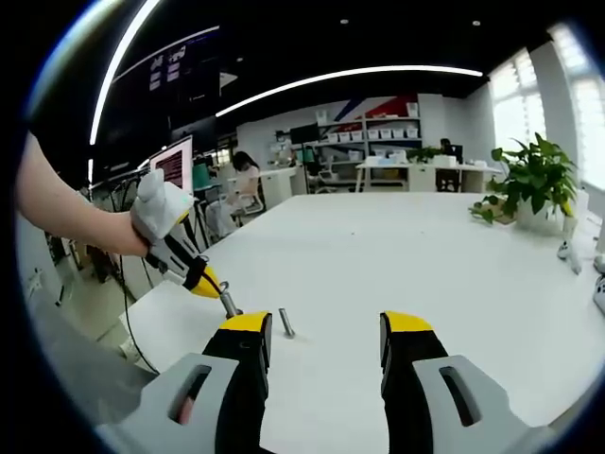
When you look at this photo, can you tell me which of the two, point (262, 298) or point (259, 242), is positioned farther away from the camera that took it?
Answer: point (259, 242)
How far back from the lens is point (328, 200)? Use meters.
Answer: 1.100
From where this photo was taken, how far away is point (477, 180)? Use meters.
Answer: 2.455
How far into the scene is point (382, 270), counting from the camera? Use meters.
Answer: 0.427
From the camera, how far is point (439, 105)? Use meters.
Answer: 4.150
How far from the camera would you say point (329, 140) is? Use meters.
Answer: 5.694
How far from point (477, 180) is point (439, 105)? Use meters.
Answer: 3.272
